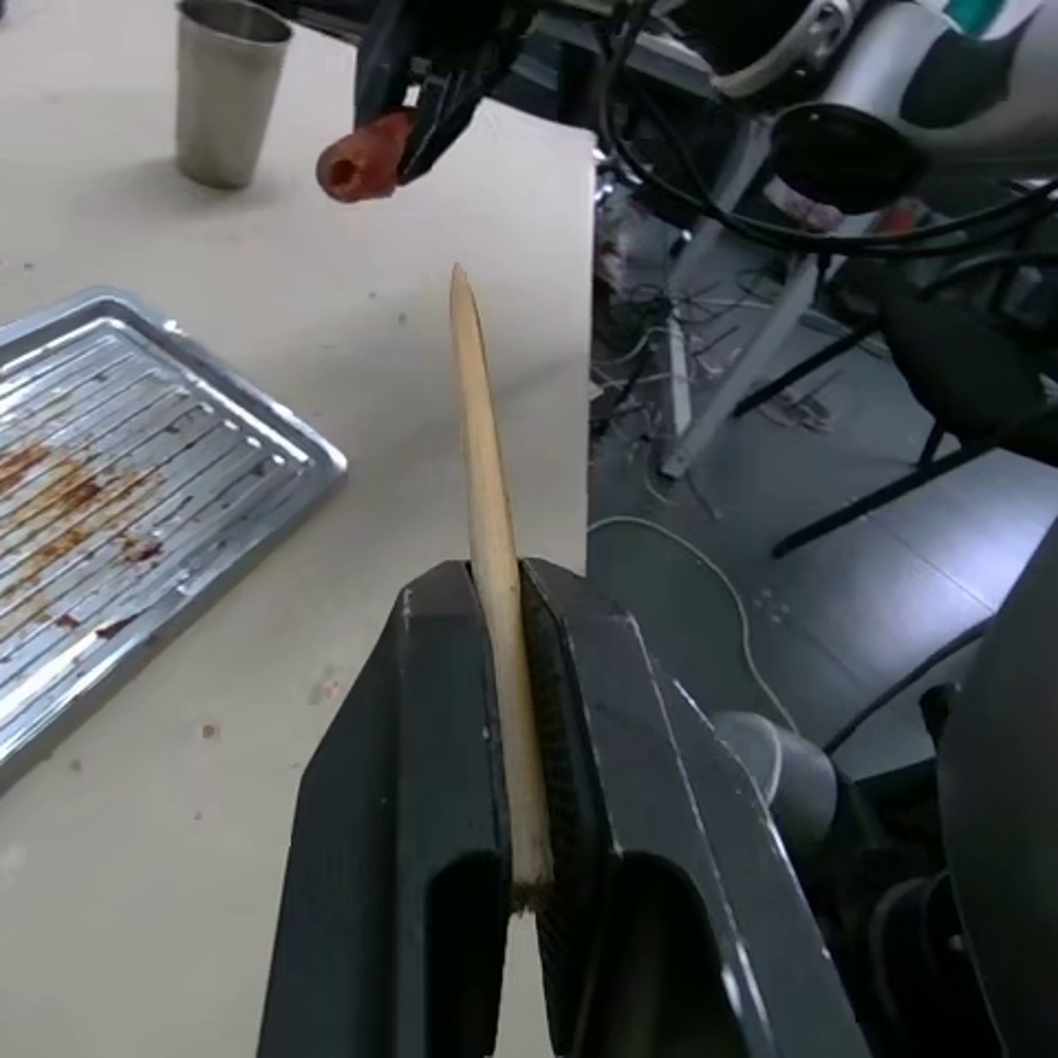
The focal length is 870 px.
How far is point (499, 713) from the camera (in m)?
0.071
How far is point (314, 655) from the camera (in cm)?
28.8
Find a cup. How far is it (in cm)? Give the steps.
Location: (230, 89)
Opposite edges: (178, 94), (275, 96)
Size in pixels = sqrt((275 - 178)^2 + (96 - 94)^2) = 97 px
Physical size ≈ 5.1 cm
Distance = focal length * physical size / size in pixels = 870 * 5.1 / 97 = 45.7 cm
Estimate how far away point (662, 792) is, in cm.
6.3
